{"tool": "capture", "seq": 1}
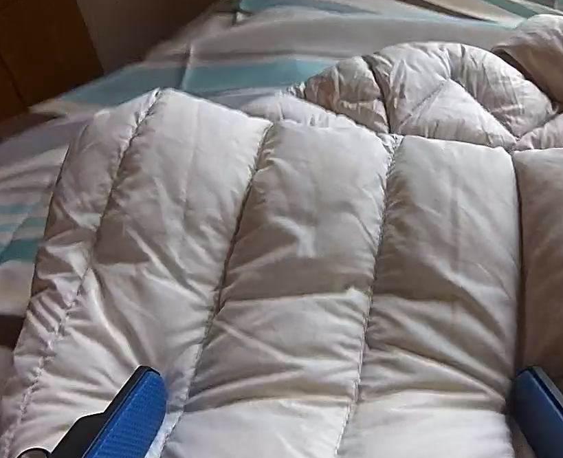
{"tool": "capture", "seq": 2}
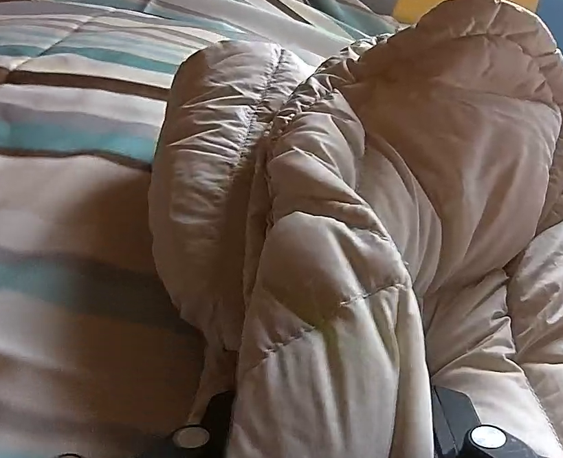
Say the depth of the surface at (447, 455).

Around 2.7 in.

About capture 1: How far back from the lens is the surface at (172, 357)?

I'd say 4.6 in.

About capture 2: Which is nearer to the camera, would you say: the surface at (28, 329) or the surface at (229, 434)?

That would be the surface at (229, 434).

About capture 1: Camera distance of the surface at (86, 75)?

It's 56.5 in away.

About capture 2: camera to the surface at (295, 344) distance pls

The surface at (295, 344) sits about 3.1 in away.

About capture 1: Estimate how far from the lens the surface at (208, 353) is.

The depth is 4.7 in.

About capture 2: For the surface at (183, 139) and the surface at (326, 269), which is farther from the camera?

Looks like the surface at (183, 139).

